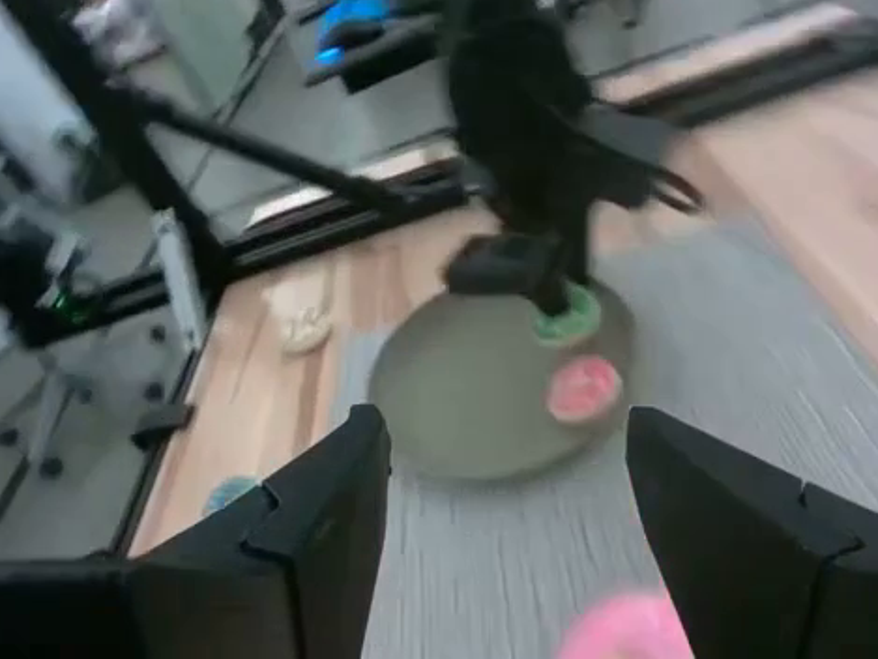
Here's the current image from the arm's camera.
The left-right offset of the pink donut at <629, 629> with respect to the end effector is 6.2 centimeters right.
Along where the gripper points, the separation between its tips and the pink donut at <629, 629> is 9.0 centimeters.
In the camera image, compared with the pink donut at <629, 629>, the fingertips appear higher.
